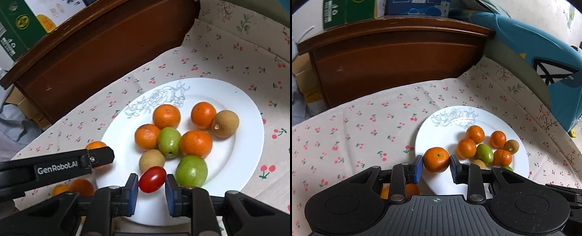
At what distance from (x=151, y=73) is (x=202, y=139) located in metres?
0.219

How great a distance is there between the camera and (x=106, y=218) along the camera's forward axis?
0.220 ft

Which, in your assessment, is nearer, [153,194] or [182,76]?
[153,194]

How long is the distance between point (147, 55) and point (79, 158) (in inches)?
12.88

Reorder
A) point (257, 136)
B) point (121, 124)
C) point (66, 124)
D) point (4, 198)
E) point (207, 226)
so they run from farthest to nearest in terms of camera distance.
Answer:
1. point (66, 124)
2. point (121, 124)
3. point (257, 136)
4. point (4, 198)
5. point (207, 226)

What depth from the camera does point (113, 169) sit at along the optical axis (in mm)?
238

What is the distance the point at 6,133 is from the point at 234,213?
0.708 m

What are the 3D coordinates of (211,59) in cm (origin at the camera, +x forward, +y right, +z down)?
(32.0, 11.4, -10.4)

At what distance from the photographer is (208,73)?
0.300 meters

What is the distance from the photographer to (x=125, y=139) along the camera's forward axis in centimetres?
27.0

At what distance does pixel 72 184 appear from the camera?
0.232 metres

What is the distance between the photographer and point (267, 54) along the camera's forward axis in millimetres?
213

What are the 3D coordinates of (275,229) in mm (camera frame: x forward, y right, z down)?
(49, 45, 37)

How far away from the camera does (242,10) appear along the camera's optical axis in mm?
223

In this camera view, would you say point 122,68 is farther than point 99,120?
Yes

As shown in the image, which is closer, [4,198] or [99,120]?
[4,198]

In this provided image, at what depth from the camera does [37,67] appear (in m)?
0.387

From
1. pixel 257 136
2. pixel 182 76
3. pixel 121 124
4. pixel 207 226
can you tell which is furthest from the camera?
pixel 182 76

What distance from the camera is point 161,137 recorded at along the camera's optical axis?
210mm

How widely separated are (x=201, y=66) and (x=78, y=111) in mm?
260

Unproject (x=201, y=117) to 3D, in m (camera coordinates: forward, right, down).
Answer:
(0.208, 0.060, -0.001)

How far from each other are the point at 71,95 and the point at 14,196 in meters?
0.387

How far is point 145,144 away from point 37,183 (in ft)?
0.459
